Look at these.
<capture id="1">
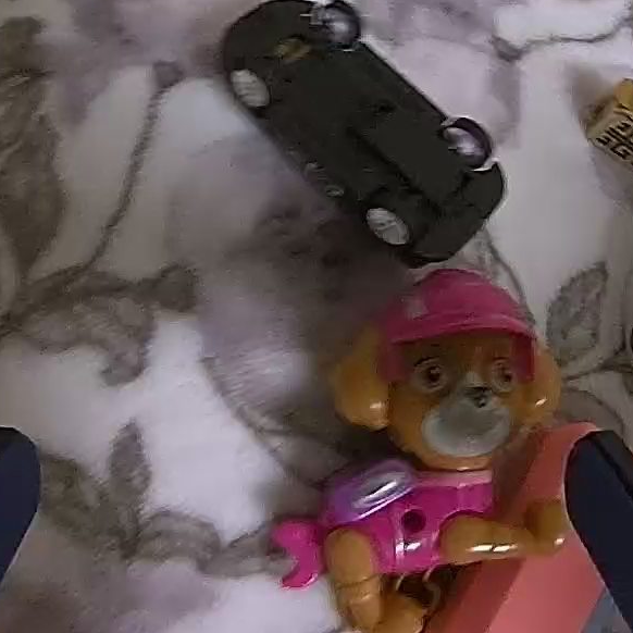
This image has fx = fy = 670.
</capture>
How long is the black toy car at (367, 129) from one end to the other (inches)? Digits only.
3.0
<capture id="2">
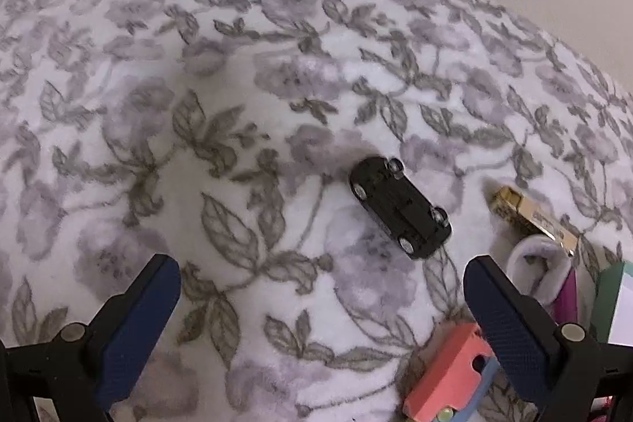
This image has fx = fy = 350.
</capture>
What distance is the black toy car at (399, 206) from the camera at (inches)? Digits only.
8.3
